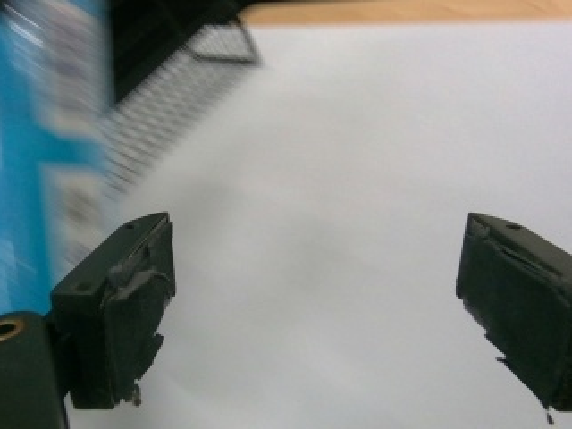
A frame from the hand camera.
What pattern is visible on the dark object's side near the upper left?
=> A grid-like mesh pattern.
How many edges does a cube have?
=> A cube has twelve edges.
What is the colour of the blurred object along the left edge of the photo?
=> The blurred object along the left edge is mainly bright blue, with pale patches.
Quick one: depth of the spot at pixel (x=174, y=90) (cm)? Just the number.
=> 49.0
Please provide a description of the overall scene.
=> Two dark, worn gripper fingers extend into view from either side above a plain, pale surface. Several blurred objects occupy the left side and upper left, and a strip of light brown is visible along the top. The space between the fingers is empty.
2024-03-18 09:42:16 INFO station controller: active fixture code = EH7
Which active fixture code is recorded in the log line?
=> EH7
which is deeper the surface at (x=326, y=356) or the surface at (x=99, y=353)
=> surface at (x=326, y=356)
